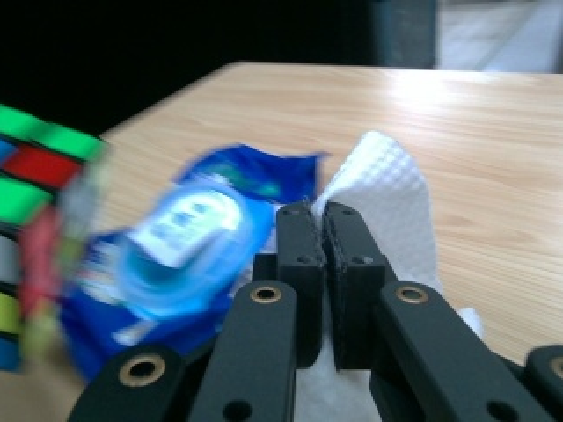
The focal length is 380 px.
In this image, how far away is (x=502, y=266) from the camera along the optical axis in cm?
21.9

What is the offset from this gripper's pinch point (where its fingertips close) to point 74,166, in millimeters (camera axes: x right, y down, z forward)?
(-71, -20, 2)

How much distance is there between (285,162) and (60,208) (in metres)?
0.202

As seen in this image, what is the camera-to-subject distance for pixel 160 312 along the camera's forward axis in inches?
8.89

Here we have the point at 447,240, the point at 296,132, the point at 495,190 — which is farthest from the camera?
the point at 296,132

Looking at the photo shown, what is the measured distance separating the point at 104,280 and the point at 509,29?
274.8 cm

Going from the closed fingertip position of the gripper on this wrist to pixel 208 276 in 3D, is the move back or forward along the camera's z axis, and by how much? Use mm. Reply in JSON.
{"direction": "forward", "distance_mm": 125}

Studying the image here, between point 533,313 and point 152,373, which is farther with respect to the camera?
point 533,313

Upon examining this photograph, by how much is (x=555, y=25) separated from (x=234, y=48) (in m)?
1.935

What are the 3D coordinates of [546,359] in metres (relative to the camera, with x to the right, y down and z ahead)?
(0.039, 0.022, 0.055)

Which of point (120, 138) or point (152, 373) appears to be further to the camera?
point (120, 138)

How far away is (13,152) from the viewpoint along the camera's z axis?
107 mm

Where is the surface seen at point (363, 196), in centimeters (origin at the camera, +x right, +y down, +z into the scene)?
(2.5, -0.5, 11.8)

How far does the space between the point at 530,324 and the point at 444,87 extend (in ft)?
0.987

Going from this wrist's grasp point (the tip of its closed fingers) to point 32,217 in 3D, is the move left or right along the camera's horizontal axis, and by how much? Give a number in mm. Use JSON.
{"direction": "left", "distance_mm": 69}

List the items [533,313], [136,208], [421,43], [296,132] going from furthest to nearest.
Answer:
1. [421,43]
2. [296,132]
3. [136,208]
4. [533,313]

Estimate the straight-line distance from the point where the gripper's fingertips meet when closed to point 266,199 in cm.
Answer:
17.6

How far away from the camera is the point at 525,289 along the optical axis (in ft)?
0.669

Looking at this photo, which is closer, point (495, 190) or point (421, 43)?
point (495, 190)

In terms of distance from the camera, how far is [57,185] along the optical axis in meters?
0.104

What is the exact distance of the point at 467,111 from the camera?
1.188 feet

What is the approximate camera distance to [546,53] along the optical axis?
1.878m

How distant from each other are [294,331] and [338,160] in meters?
0.296

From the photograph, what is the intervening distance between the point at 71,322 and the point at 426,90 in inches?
15.51

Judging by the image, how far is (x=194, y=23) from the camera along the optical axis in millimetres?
1249

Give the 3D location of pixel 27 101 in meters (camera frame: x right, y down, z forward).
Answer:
(-0.623, -0.270, 0.934)

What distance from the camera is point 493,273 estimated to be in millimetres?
216
